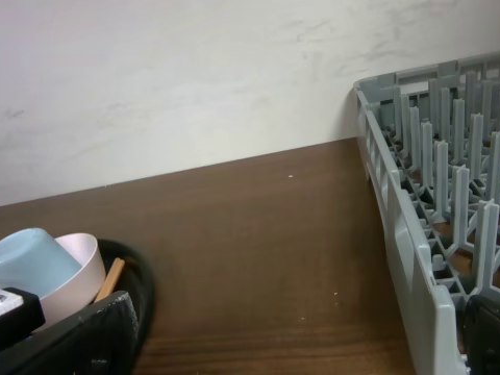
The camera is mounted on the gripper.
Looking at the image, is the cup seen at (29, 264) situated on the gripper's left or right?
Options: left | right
left
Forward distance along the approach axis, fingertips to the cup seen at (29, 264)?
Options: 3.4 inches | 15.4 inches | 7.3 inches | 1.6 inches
7.3 inches
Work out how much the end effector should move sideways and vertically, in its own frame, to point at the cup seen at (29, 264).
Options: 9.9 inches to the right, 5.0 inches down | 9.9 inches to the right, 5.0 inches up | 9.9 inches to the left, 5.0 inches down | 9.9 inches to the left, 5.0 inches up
9.9 inches to the left, 5.0 inches down
